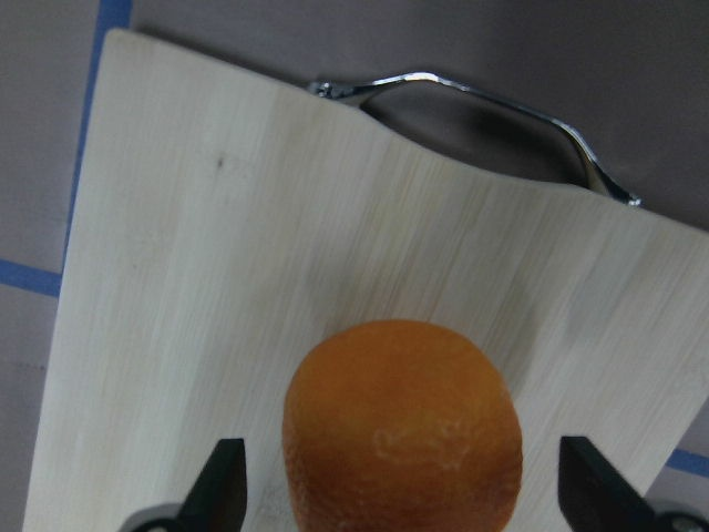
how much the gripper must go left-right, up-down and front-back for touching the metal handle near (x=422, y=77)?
right by 0.7 cm, up by 11.6 cm, forward by 0.7 cm

